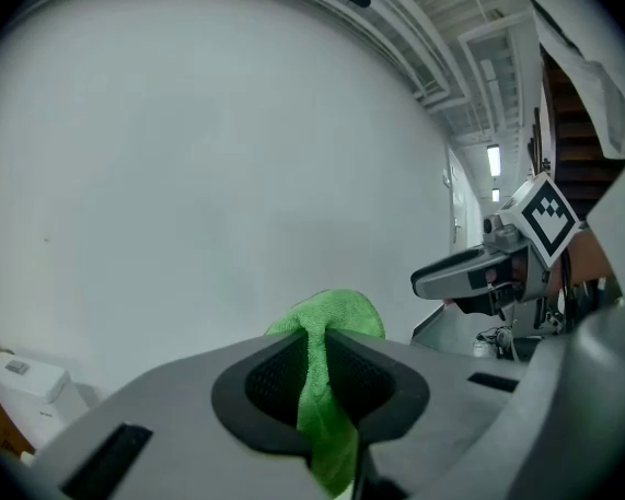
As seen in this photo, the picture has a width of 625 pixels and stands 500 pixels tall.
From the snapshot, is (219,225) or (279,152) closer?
(219,225)

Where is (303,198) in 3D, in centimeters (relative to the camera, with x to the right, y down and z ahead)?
(-3.1, -17.9, 56.0)

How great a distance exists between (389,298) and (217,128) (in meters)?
1.095

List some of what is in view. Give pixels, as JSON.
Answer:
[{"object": "cloth", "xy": [332, 317]}]

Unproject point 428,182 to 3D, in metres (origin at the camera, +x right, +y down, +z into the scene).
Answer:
(0.943, -0.555, 1.124)

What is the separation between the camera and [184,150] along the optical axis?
0.351 m

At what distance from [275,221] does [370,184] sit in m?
0.508

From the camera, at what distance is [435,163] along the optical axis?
4.019 feet

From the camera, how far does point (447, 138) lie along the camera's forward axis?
1538 millimetres

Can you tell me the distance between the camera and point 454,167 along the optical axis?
1.662 meters

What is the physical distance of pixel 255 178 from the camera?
0.469m

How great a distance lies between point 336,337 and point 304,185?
1.786 feet

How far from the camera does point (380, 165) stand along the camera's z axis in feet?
2.536

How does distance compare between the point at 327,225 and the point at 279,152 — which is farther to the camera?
the point at 327,225

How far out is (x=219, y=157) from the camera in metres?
0.406

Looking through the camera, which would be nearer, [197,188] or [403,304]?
[197,188]

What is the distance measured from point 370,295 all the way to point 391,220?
1.387ft

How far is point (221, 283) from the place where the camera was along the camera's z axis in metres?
0.442
